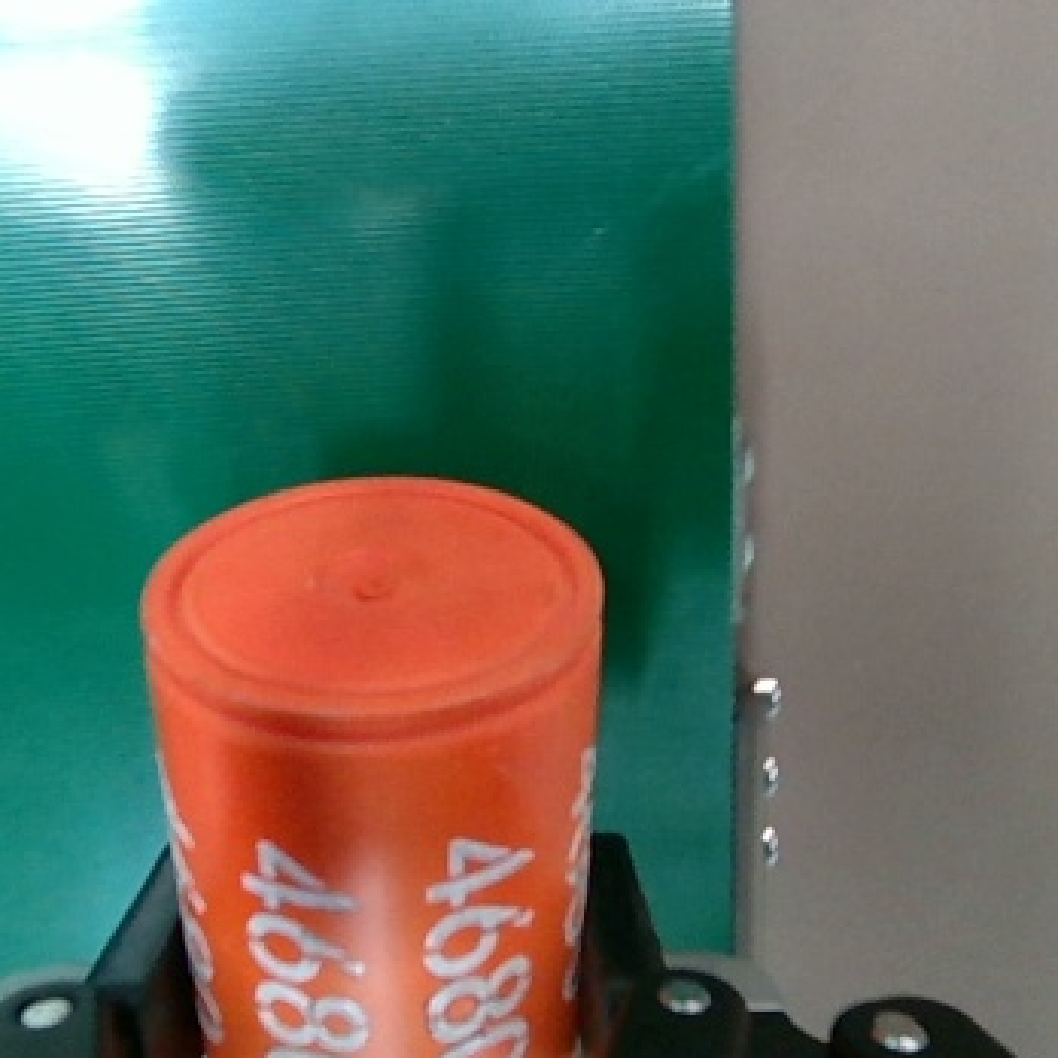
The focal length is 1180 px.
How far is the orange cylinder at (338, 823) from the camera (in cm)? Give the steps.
Real size ≈ 4.1 cm
Opposite edges: (171, 823), (588, 823)
Size in the image = 588 − 171 = 417 px
Distance from the camera = focal length × real size ÷ size in the image = 1180 × 4.1 ÷ 417 = 11.6 cm
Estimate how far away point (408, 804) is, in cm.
10.4
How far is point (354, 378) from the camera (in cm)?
16.6
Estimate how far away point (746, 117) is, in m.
0.198
